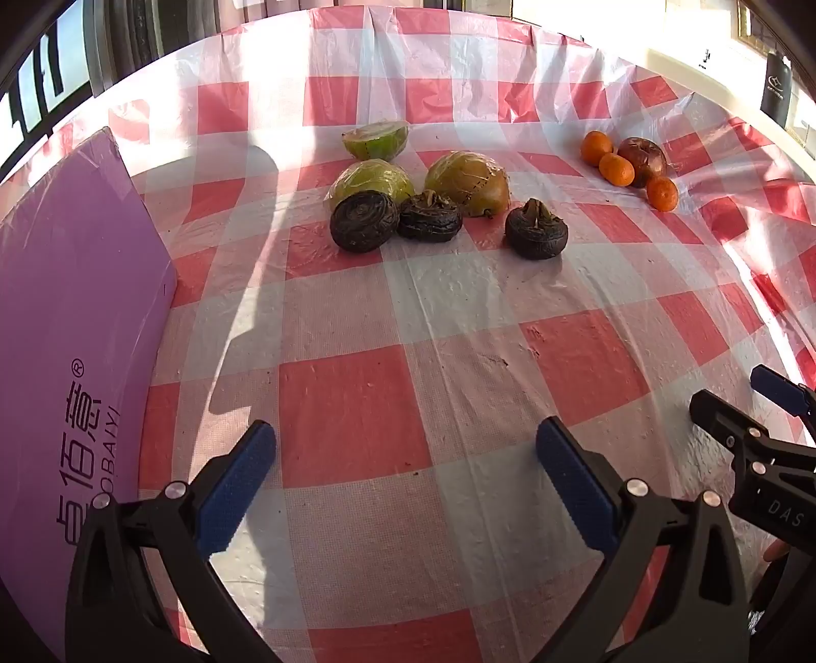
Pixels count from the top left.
Input: Sorting the dark wrinkled fruit at pixel <363, 220> and the brown apple by pixel x in descending order, which comes first, the dark wrinkled fruit at pixel <363, 220> or the brown apple?
Output: the brown apple
Input: If you traced a finger across the picture starting from its right side, would it hit the dark wrinkled fruit at pixel <363, 220> after the brown apple?
Output: yes
